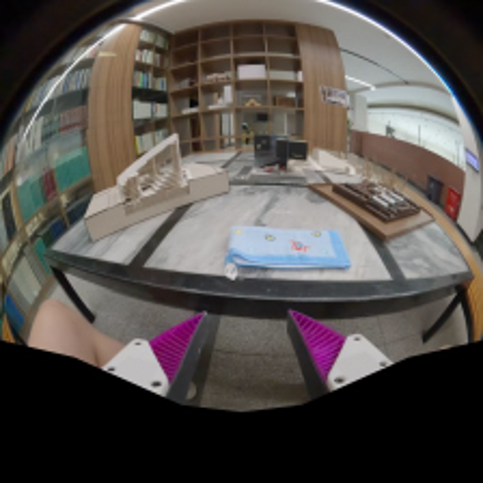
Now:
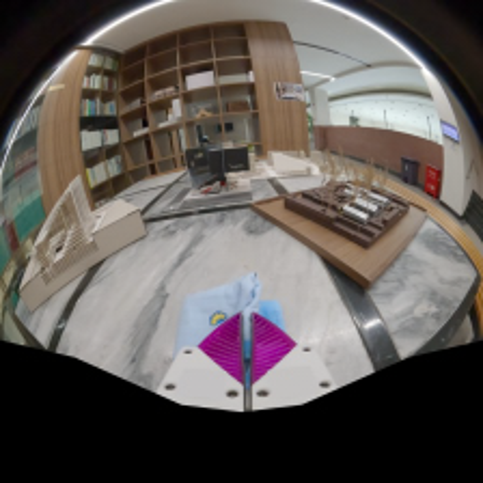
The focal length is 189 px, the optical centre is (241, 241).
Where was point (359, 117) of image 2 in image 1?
[394, 128]
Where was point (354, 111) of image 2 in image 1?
[391, 121]
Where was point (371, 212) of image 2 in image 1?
[391, 204]
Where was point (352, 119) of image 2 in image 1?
[388, 129]
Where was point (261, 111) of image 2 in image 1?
[307, 109]
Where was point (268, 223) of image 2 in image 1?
[322, 198]
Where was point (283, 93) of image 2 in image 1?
[328, 97]
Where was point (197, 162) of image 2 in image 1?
[262, 146]
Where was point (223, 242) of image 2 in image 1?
[294, 203]
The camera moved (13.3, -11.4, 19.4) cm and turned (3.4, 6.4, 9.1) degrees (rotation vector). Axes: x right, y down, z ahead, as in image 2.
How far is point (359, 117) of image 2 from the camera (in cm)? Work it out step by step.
Match in image 1: (394, 128)
Lens distortion: too large to triangulate
Depth by eye ≈ 454.5 cm
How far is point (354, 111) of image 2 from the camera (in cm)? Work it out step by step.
Match in image 1: (391, 121)
Lens distortion: too large to triangulate
Depth by eye ≈ 456.7 cm
